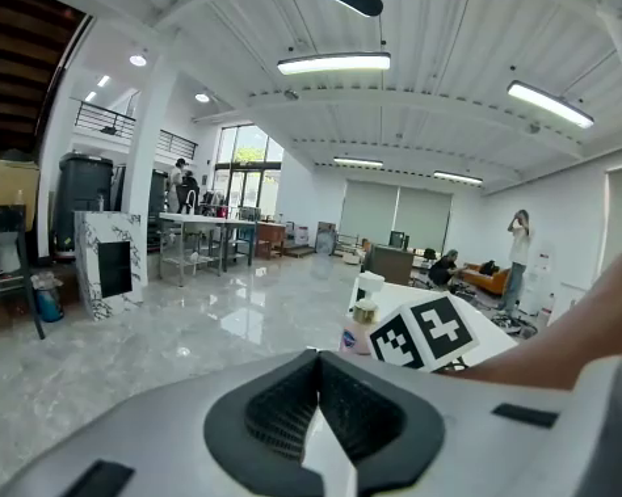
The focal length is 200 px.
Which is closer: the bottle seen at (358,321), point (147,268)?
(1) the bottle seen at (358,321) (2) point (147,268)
1
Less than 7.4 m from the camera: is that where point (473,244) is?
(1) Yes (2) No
1
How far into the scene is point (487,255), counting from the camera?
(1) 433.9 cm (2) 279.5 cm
1
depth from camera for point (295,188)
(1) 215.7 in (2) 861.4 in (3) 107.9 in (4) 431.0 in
1
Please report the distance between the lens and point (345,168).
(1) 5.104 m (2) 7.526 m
1
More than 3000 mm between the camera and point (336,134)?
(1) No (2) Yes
2
